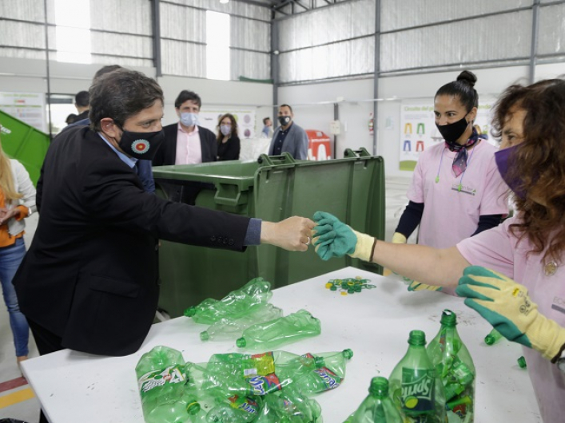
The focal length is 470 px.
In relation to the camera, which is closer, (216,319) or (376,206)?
(216,319)

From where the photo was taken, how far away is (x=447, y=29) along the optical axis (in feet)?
36.8

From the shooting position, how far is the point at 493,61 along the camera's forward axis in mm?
10538

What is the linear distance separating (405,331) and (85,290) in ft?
3.63

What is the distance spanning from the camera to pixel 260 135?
15.0 meters

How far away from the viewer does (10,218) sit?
2784mm

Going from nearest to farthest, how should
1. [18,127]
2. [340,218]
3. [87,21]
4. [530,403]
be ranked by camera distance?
[530,403], [340,218], [18,127], [87,21]

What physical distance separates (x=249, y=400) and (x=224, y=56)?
1433cm

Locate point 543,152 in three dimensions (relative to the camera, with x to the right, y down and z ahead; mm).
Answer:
(587, -132, 1051)

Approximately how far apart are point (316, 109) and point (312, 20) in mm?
2675

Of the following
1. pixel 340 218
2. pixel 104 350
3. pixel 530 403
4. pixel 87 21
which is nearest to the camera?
pixel 530 403

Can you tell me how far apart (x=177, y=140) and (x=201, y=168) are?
2.06 ft

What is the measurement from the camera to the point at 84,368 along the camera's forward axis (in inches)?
57.8

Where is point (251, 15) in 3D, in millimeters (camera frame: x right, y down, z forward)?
(-980, -6172, 14777)

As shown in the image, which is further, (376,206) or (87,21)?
(87,21)

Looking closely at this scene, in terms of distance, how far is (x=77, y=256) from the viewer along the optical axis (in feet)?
5.09

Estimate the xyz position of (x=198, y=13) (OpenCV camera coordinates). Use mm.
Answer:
(-2427, -5745, 13604)

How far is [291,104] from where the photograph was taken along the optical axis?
15.3 m

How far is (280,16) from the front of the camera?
15.2 m

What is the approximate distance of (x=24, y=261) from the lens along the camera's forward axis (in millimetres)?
1728

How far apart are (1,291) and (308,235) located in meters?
3.99

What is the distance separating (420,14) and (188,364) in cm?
1224

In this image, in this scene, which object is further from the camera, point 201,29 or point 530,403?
point 201,29
